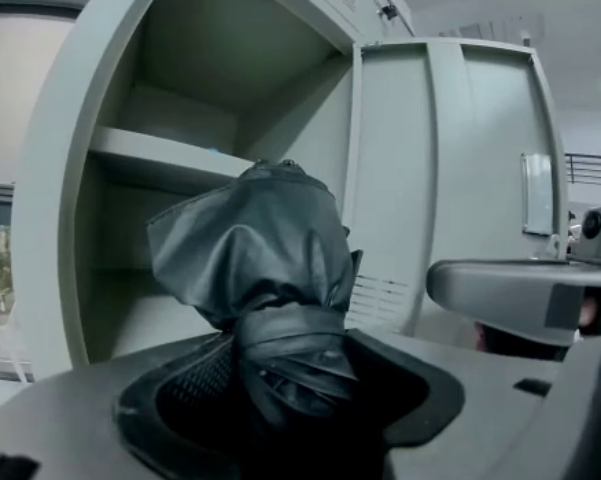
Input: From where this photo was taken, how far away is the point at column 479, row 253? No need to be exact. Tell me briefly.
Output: Depth: 17 centimeters.
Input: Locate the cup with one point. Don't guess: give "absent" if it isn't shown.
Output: absent
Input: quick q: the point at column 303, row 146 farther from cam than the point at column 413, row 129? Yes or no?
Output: yes
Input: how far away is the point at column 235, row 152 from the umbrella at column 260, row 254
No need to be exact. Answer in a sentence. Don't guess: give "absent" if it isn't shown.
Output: I get 52 centimeters.
